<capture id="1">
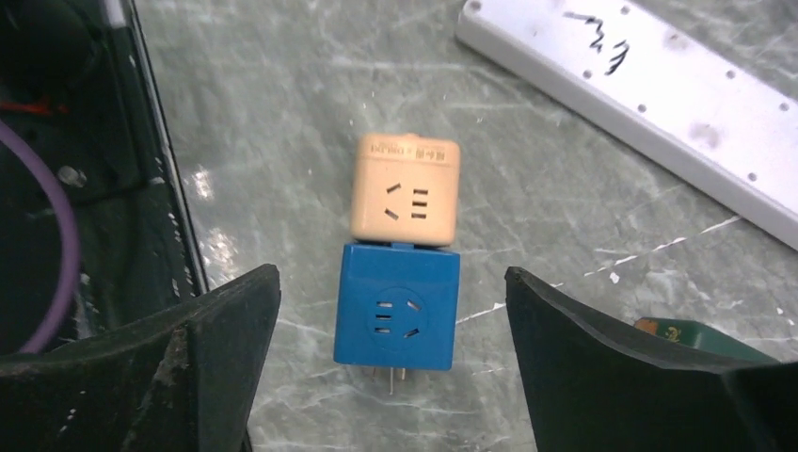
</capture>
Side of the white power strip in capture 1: right.
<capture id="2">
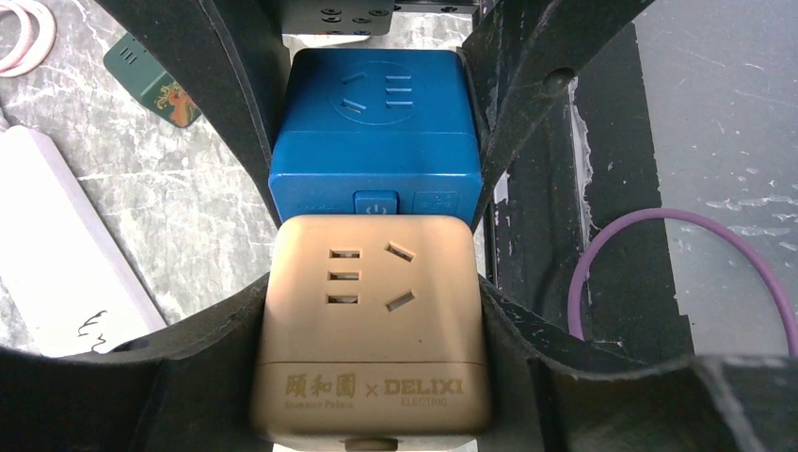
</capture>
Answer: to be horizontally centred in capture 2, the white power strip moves right.
